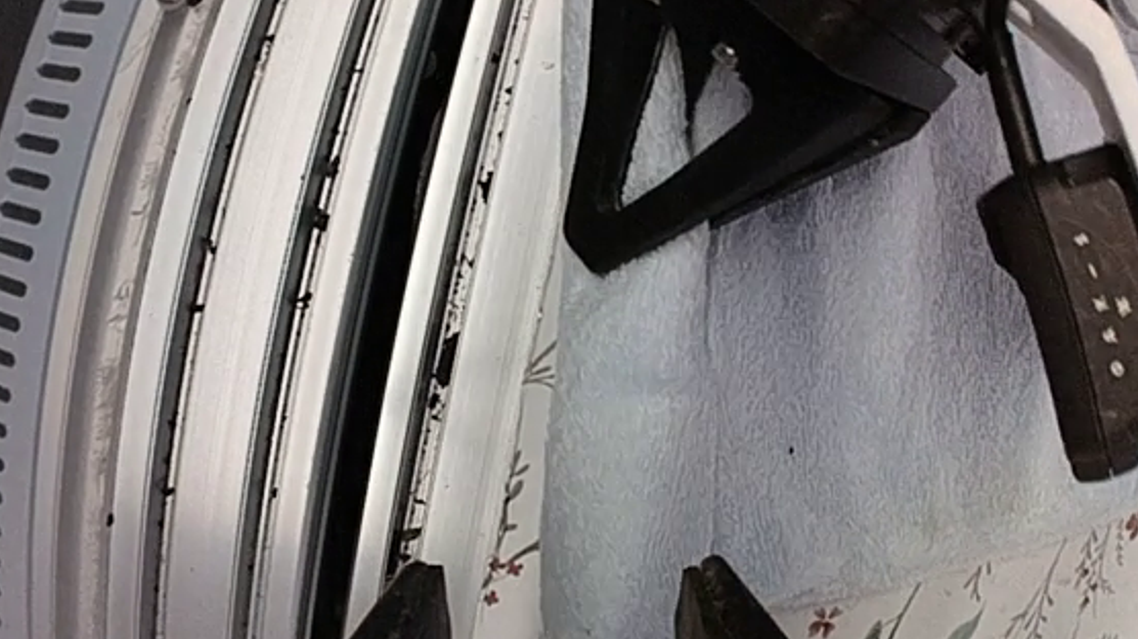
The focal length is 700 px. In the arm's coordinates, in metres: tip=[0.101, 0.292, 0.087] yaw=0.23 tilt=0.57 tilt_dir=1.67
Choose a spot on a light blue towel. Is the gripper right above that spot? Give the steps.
Light blue towel: pixel (803, 392)
Spot straight below the gripper: (539, 490)
Gap right in the image ≈ 0.069 m
Gap up in the image ≈ 0.019 m
Image right, in the arm's axes = (cos(yaw), sin(yaw)) = (cos(0.23), sin(0.23)) = (0.974, 0.228)
Image up, in the arm's axes = (-sin(yaw), cos(yaw)) = (-0.228, 0.974)
Move = gap right * image right + gap up * image up = 0.069 * (0.974, 0.228) + 0.019 * (-0.228, 0.974) = (0.063, 0.034) m
Goal = tip + move = (0.101, 0.292) + (0.063, 0.034) = (0.164, 0.326) m
Length of the move = sqrt(0.063^2 + 0.034^2) = 0.072 m
Lined up (within 0.02 m)? 0.072 >= 0.02, so no
